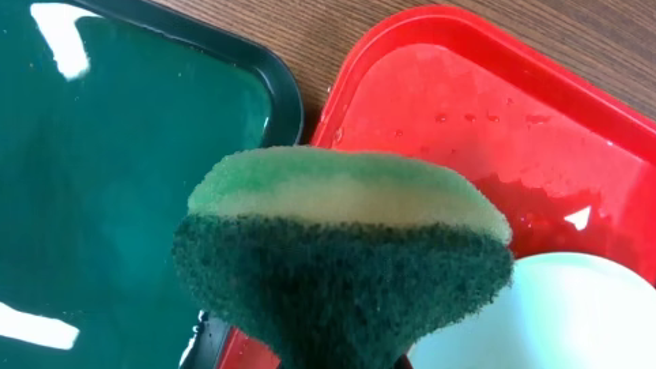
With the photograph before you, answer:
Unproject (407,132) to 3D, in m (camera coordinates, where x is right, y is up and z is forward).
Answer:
(0.039, 0.025, 0.212)

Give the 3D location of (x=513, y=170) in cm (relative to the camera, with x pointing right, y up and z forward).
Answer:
(9.8, 0.7, 22.9)

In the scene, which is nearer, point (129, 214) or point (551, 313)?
point (129, 214)

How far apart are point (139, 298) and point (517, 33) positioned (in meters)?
0.22

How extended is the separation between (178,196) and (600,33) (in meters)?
0.23

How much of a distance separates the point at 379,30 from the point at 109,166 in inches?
4.94

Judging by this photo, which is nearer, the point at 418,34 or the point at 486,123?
the point at 418,34

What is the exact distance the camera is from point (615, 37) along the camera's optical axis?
0.744 ft

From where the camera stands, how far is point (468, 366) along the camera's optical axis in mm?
238

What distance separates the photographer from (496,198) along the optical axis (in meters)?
0.23

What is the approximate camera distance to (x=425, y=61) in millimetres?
206

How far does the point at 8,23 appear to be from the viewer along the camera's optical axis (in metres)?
0.17

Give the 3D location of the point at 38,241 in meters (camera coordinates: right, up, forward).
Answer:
(-0.121, -0.024, 0.189)

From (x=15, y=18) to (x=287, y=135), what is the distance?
111mm

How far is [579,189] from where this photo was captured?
0.24m

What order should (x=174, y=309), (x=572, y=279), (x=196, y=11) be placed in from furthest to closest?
(x=572, y=279), (x=174, y=309), (x=196, y=11)

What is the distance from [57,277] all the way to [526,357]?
24.1cm

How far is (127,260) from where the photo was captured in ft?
0.65

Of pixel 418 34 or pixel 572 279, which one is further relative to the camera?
pixel 572 279

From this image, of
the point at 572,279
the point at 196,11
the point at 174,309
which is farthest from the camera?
the point at 572,279

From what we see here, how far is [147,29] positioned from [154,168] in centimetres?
5.6

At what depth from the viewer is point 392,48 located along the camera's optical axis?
0.654ft

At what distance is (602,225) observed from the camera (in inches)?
9.77
